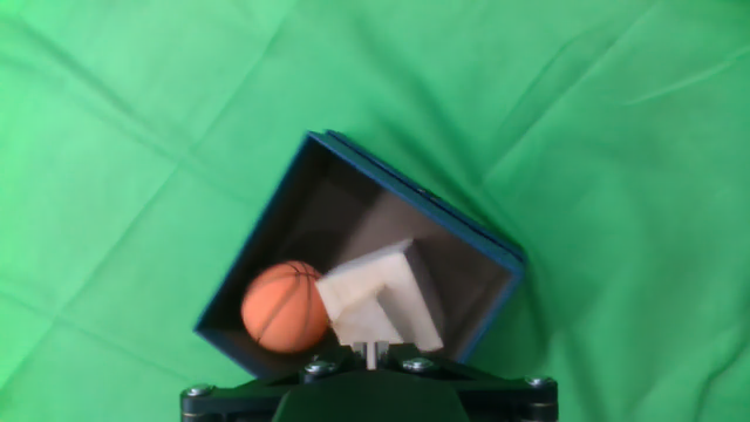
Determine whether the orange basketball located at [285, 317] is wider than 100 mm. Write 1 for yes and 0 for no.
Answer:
0
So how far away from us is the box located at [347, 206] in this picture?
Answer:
37.7 cm
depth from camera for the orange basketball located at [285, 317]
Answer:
32.9 cm
